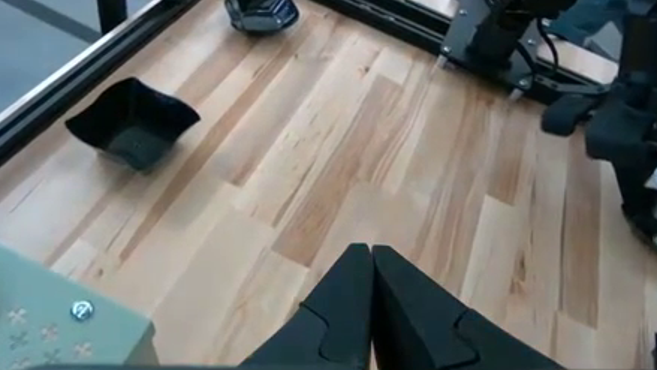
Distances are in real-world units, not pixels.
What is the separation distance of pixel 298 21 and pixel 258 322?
0.413m

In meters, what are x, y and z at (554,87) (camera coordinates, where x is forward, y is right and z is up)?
(0.637, 0.299, 0.129)

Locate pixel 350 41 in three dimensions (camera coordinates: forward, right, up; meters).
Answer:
(0.635, 0.029, 0.188)

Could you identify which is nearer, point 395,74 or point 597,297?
point 597,297

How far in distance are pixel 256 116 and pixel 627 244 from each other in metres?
0.426

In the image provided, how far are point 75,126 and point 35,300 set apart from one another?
250 millimetres

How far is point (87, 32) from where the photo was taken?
1850 millimetres

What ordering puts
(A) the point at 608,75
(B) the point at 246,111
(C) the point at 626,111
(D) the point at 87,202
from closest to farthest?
(D) the point at 87,202 → (C) the point at 626,111 → (B) the point at 246,111 → (A) the point at 608,75

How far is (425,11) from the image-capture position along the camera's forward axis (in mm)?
691

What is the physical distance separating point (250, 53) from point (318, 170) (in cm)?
18.6

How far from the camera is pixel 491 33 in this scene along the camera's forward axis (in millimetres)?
614

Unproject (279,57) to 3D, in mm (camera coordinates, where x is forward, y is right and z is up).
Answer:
(584, -59, 153)

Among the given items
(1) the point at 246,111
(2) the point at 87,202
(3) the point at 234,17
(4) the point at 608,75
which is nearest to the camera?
(2) the point at 87,202

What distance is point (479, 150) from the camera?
0.562 m

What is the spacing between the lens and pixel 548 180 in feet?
1.823

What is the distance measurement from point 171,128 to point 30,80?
59.22 inches

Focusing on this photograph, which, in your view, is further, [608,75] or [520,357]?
[608,75]

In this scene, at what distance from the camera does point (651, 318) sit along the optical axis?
0.467 metres

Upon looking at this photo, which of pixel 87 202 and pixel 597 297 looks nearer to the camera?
pixel 87 202

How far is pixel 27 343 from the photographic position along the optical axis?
198 millimetres

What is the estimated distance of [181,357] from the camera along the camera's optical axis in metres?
0.352

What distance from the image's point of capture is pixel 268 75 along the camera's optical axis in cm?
56.1

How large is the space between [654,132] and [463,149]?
18.6 cm
